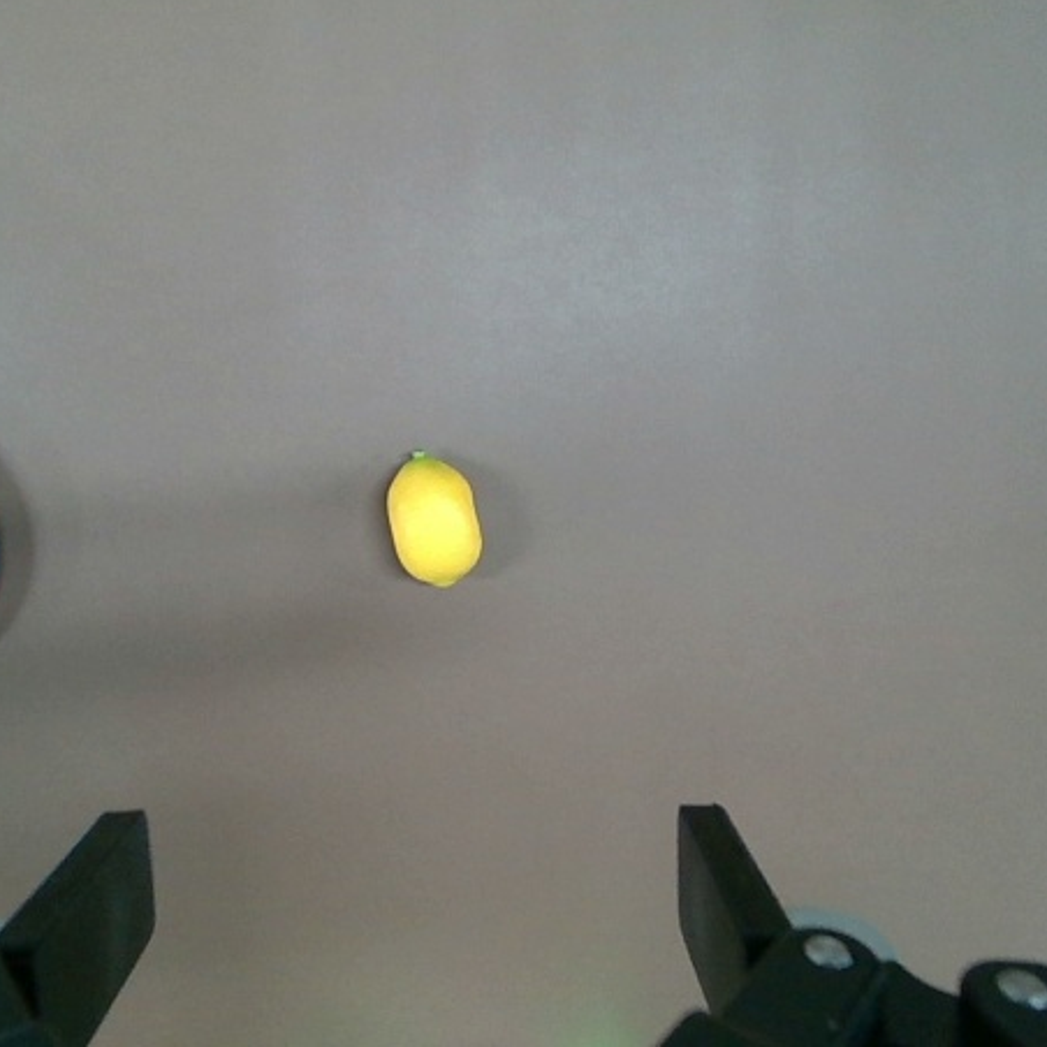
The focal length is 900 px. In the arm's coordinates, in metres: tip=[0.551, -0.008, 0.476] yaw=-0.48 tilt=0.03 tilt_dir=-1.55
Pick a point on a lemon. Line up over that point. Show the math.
Lemon: at (432, 503)
Going straight down, the gripper lands at: (444, 494)
Offset right in the picture ≈ -0.008 m
Offset up in the picture ≈ -0.006 m
Picture right, in the arm's axes = (cos(yaw), sin(yaw)) = (cos(-0.48), sin(-0.48)) = (0.887, -0.462)
Picture up, in the arm's axes = (-sin(yaw), cos(yaw)) = (0.462, 0.887)
Move = offset right × picture right + offset up × picture up = -0.008 × (0.887, -0.462) + (-0.006) × (0.462, 0.887) = (-0.010, -0.002) m
Goal = tip + move = (0.551, -0.008) + (-0.010, -0.002) = (0.541, -0.010) m
Length of the move = √((-0.010)² + (-0.002)²) = 0.010 m
Lined up before the move (within 0.02 m)? 0.010 < 0.02, so yes
